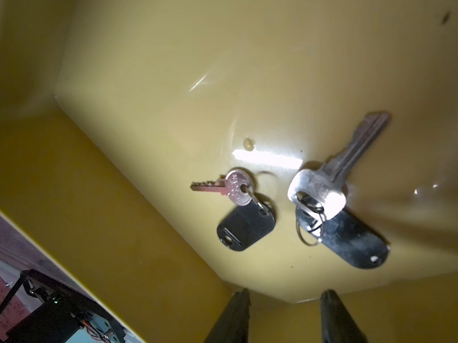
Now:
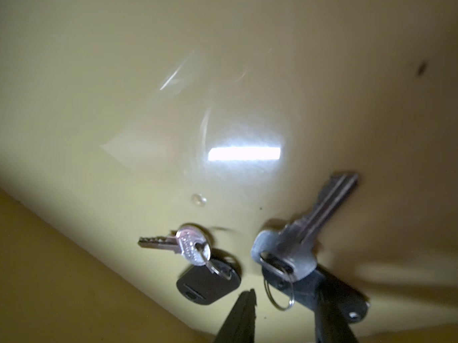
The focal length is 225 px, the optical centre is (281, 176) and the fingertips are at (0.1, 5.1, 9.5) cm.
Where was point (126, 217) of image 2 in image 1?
[184, 163]
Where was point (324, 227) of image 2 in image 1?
[355, 166]
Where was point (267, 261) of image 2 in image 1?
[302, 202]
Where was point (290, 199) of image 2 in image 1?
[326, 141]
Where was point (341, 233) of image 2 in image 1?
[369, 174]
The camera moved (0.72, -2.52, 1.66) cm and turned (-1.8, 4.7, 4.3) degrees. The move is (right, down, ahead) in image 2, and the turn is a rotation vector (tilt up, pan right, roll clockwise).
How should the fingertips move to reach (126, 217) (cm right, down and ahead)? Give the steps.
Same point in image 1: (184, 163)
Lens distortion: small
With the camera's turn undone = (184, 163) rotated by (1.8, -4.7, -4.3) degrees = (160, 164)
Shift in y = 164 - 217 = -53 px
Pixels from centre = 164 - 176 = -12 px
Depth = (focal length * move down - pixels from centre * move ahead) / shift = (225 * (-2.52) - (-12) * 1.66) / (-53) = (-567 - (-19.92)) / (-53) = -547.08 / (-53) = 10.3 cm
Right of the camera = (x - centre x) * depth / focal length = (126 - 281) * 10.3 / 225 = -7.1 cm
Down from the camera = (y - centre y) * depth / focal length = (217 - 176) * 10.3 / 225 = 1.9 cm
From the fingertips = (right, down, depth) - fingertips = (-7.1, 1.9, 10.3) - (0.1, 5.1, 9.5) = (-7.2, -3.2, 0.8) cm
Between the fingers? no
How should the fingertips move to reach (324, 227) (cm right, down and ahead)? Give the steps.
Same point in image 1: (355, 166)
Lens distortion: small
With the camera's turn undone = (355, 166) rotated by (1.8, -4.7, -4.3) degrees = (334, 154)
Shift in y = 154 - 227 = -73 px
Pixels from centre = 154 - 176 = -22 px
Depth = (focal length * move down - pixels from centre * move ahead) / shift = (225 * (-2.52) - (-22) * 1.66) / (-73) = (-567 - (-36.52)) / (-73) = -530.48 / (-73) = 7.3 cm
Right of the camera = (x - centre x) * depth / focal length = (324 - 281) * 7.3 / 225 = 1.4 cm
Down from the camera = (y - centre y) * depth / focal length = (227 - 176) * 7.3 / 225 = 1.7 cm
From the fingertips = (right, down, depth) - fingertips = (1.4, 1.7, 7.3) - (0.1, 5.1, 9.5) = (1.3, -3.4, -2.2) cm
Between the fingers? no
